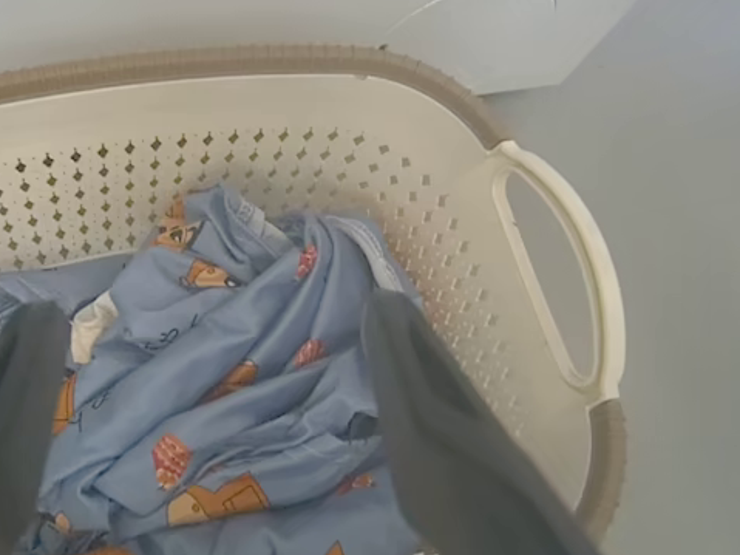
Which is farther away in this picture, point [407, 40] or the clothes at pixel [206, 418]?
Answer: Point [407, 40] is further away.
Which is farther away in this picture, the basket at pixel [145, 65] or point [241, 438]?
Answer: Point [241, 438] is further away.
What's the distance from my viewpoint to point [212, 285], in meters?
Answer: Its depth is about 0.360 meters.
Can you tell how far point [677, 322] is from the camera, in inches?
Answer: 20.1 inches.
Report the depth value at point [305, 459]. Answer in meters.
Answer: It's about 0.336 meters away.
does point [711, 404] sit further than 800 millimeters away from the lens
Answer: No
